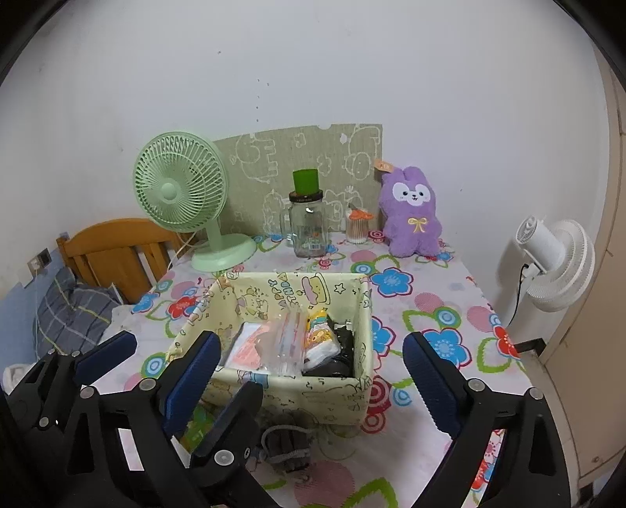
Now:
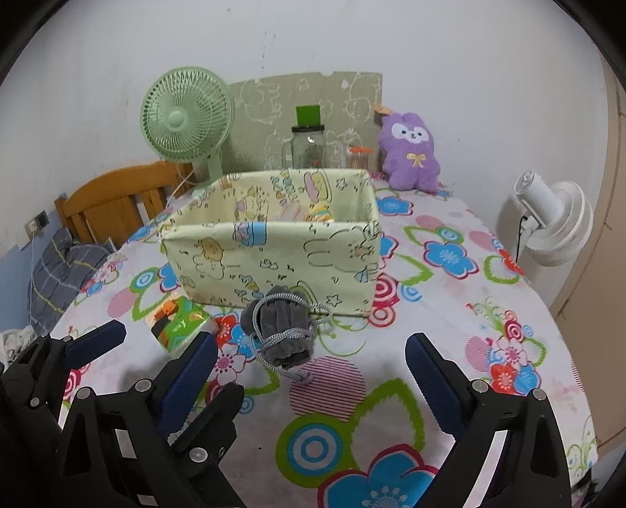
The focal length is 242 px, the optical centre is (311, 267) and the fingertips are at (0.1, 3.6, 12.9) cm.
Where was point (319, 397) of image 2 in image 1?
[318, 494]
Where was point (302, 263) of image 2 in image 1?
[301, 400]
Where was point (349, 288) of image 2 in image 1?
[343, 413]
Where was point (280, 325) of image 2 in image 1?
[285, 447]
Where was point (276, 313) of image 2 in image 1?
[281, 439]
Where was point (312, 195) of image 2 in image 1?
[311, 298]
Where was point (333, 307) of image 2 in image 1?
[329, 421]
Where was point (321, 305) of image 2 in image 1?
[319, 420]
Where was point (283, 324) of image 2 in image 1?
[287, 447]
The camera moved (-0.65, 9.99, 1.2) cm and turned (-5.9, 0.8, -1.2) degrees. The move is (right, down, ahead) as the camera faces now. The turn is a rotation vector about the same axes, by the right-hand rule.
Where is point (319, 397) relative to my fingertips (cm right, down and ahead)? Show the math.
In image 1: (318, 494)
Lens distortion: too large to triangulate
Depth ≈ 16.2 cm
Right of the camera ≈ 0.6 cm
Down from the camera ≈ 9.7 cm
Offset = (right, down, depth) - fingertips = (0.6, 9.7, 16.2) - (0.1, 3.6, 12.9) = (0.5, 6.1, 3.3) cm
Would the fingertips close on that exact spot? no
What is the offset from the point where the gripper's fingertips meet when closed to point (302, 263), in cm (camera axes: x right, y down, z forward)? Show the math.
In image 1: (301, 400)
Lens distortion: too large to triangulate
Depth ≈ 18.9 cm
Right of the camera = (x - centre x) × depth / focal length = (302 - 311) × 18.9 / 242 = -0.7 cm
Down from the camera = (y - centre y) × depth / focal length = (263 - 267) × 18.9 / 242 = -0.3 cm
Offset = (right, down, depth) - fingertips = (-0.7, -0.3, 18.9) - (0.1, 3.6, 12.9) = (-0.8, -3.9, 6.0) cm
Would the fingertips close on that exact spot? no
